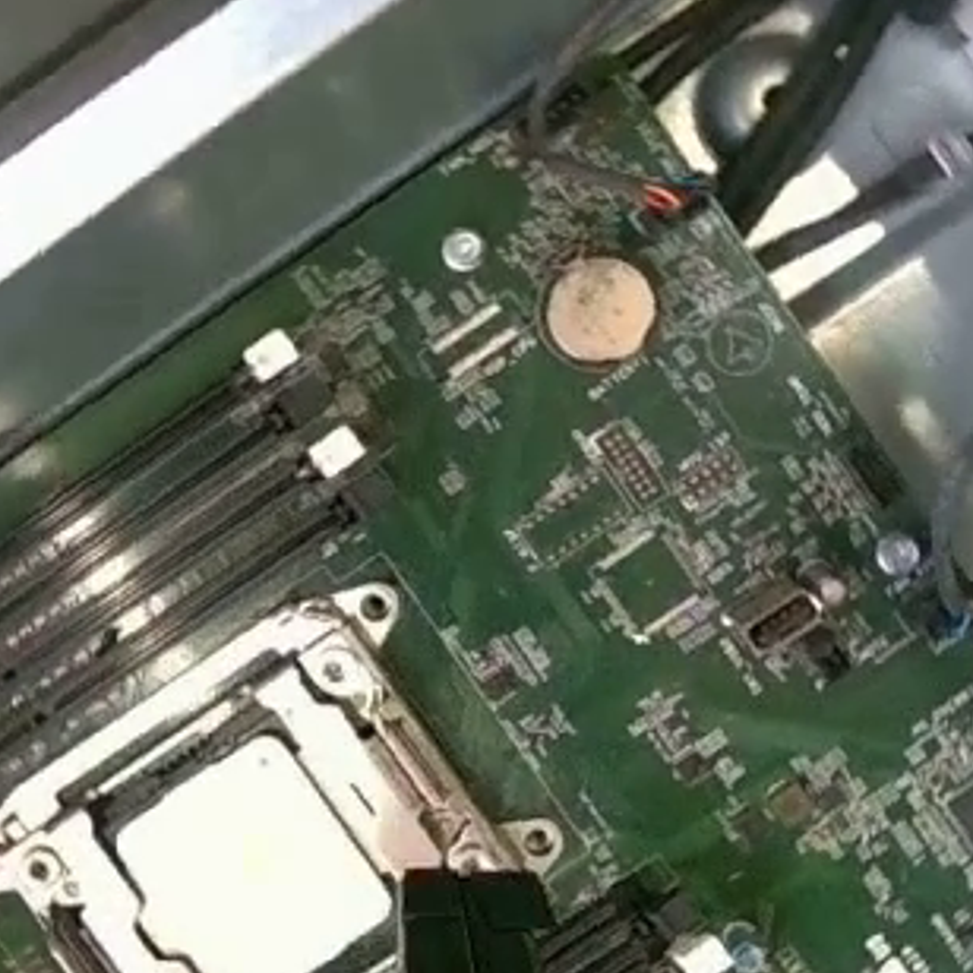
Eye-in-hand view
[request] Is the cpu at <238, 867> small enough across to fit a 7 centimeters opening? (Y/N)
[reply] Y
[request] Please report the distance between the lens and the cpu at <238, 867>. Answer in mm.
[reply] Looks like 238 millimeters.
